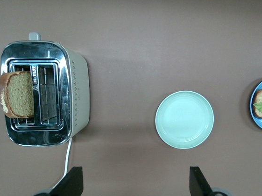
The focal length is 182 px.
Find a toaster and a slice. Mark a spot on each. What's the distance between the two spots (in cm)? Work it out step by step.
Toaster: at (77, 95), depth ~ 46.4 cm
Slice: at (18, 93), depth ~ 39.6 cm
Offset in the image plane ~ 10.4 cm
Depth offset = 46.4 - 39.6 = 6.8 cm
Total distance = sqrt(offset in the image plane**2 + depth offset**2) = sqrt(10.4**2 + 6.8**2) = 12.4 cm
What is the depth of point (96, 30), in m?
0.584
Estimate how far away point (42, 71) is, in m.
0.428
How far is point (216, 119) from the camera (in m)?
0.634
